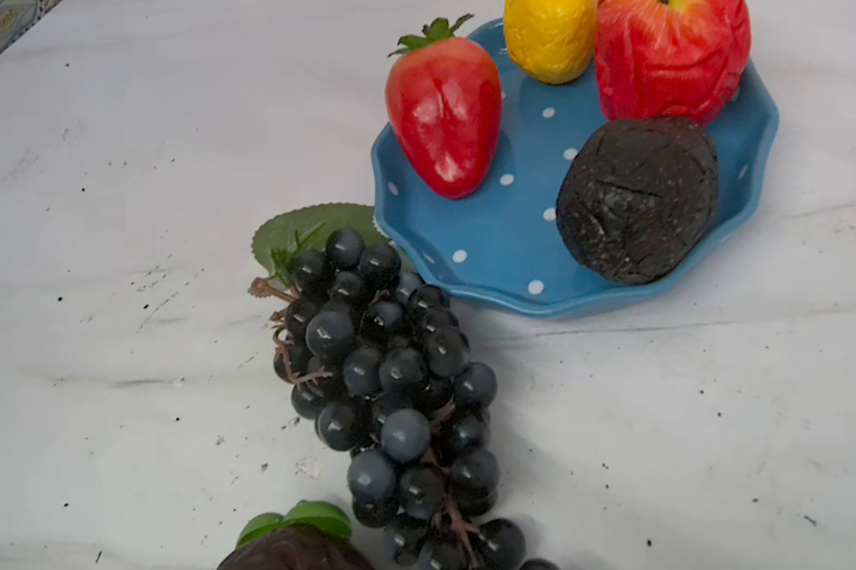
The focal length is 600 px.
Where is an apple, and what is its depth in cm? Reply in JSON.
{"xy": [672, 6], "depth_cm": 25.0}
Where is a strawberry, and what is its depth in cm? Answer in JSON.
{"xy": [443, 82], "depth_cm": 28.9}
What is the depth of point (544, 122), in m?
0.33
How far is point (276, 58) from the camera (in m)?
0.43
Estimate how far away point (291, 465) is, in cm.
27.7
